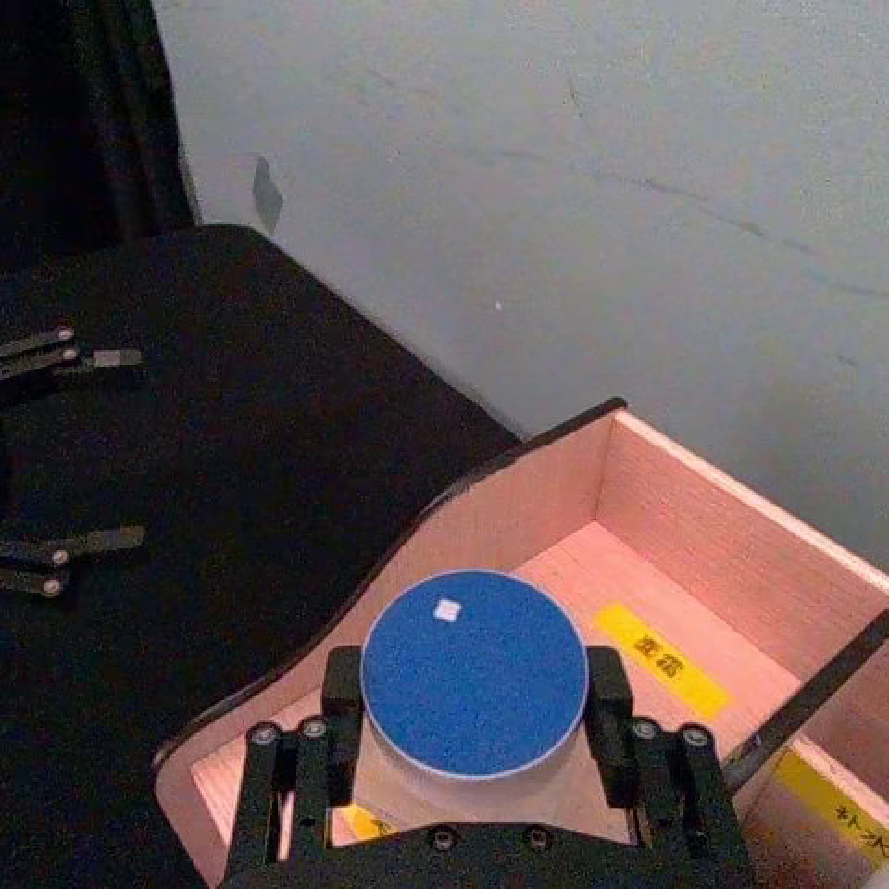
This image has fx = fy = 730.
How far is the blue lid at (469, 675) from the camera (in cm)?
14.9
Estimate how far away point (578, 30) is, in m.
0.314
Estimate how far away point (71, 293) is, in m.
0.627
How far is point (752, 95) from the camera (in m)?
0.262
